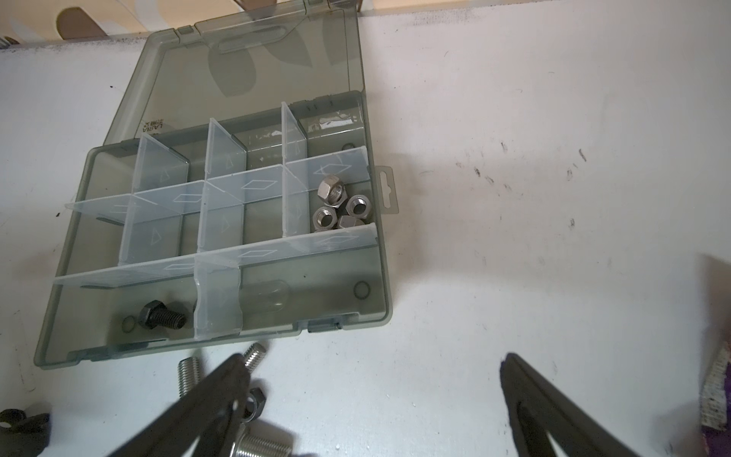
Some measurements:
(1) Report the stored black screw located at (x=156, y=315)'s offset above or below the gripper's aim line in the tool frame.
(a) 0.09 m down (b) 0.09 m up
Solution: a
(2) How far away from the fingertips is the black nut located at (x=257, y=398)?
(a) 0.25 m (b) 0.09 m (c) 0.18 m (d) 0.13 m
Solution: c
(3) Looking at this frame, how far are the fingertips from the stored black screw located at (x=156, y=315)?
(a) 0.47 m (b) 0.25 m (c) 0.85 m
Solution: b
